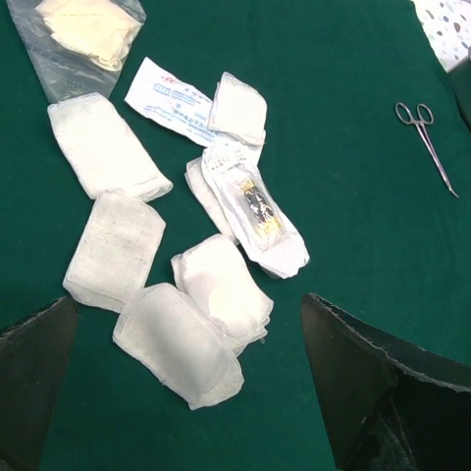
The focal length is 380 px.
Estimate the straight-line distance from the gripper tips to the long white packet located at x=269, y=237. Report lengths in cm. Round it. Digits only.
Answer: 15
